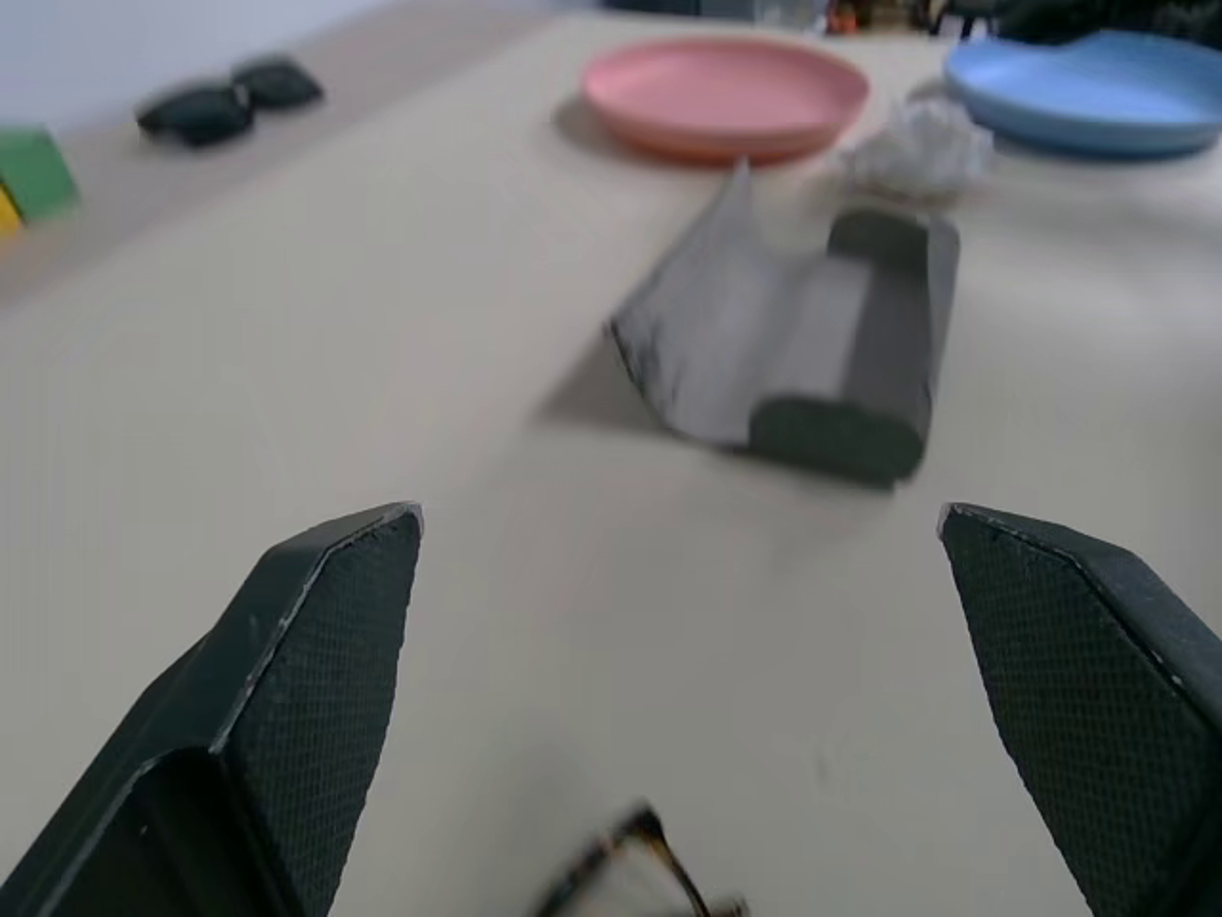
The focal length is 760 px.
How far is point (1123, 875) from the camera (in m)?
0.07
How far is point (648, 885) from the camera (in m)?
0.16
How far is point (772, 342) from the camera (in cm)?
31.1
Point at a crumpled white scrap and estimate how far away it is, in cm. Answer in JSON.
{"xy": [923, 144], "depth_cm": 39.9}
